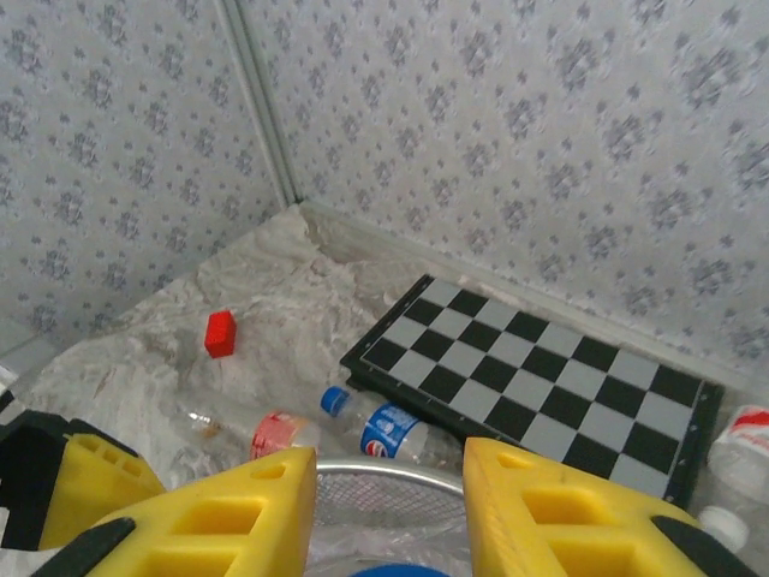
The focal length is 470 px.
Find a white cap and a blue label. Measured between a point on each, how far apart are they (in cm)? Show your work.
White cap: at (719, 522), depth ≈ 36.7 cm
Blue label: at (391, 423), depth ≈ 45.5 cm
Gap in the image plane ≈ 26.4 cm
Depth gap = 45.5 − 36.7 = 8.8 cm
Distance = √(gap in the image plane² + depth gap²) = √(26.4² + 8.8²) = 27.8 cm
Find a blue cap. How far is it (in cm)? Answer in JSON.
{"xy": [334, 397], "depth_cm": 50.6}
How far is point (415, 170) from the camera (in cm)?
69.3
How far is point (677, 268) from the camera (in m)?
0.51
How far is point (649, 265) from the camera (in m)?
0.53
